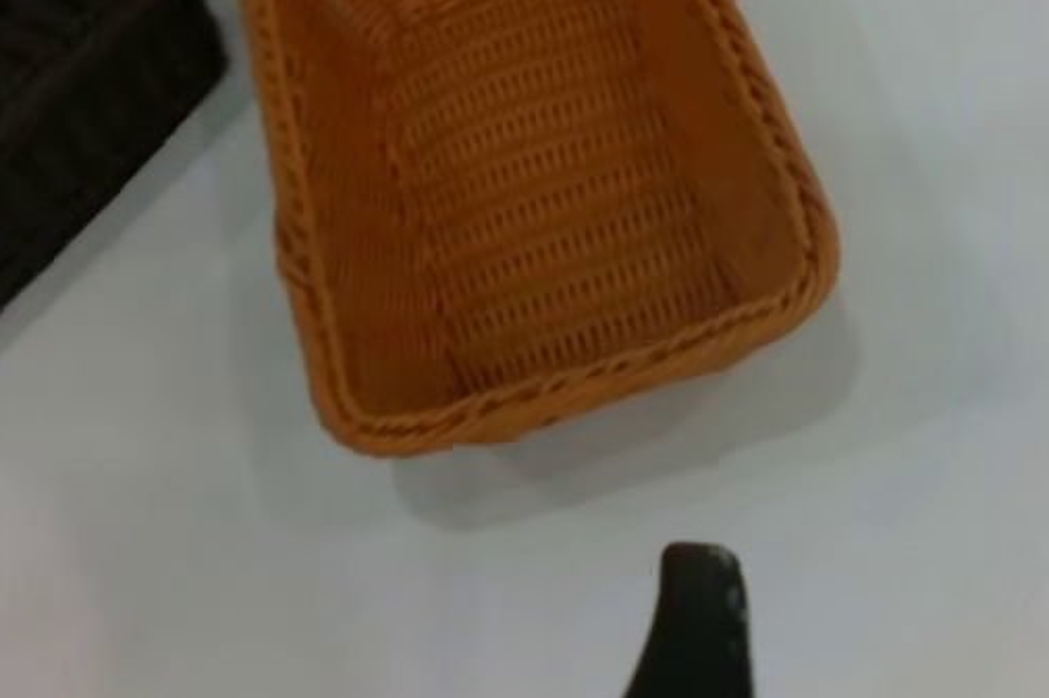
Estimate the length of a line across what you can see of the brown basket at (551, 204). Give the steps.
Actual size ≈ 19.7 cm
Edge pixels: (277, 184), (746, 27)
Apparent size = √((746 − 277)² + (184 − 27)²) = 495 px
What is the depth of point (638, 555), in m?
0.50
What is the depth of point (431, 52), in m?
0.63
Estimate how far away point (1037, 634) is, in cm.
45.7
